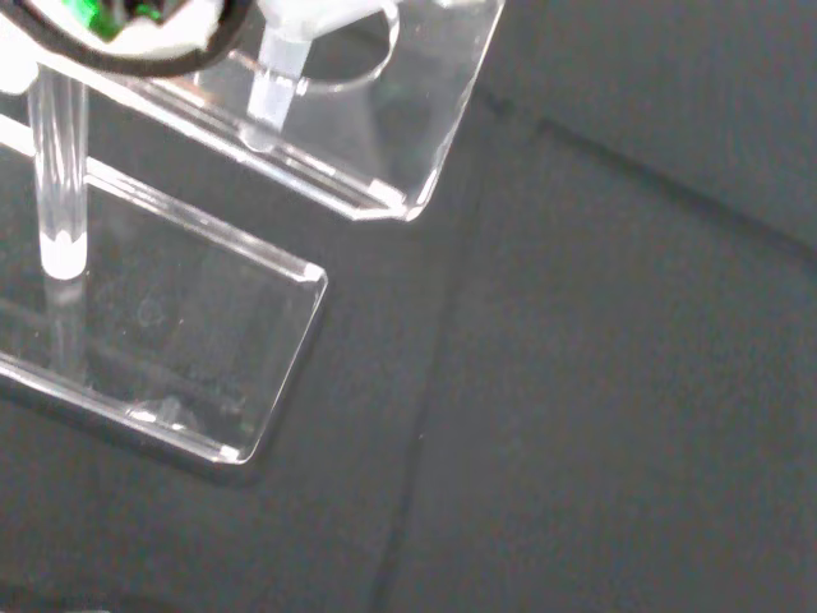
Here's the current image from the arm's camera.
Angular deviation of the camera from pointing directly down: 33°
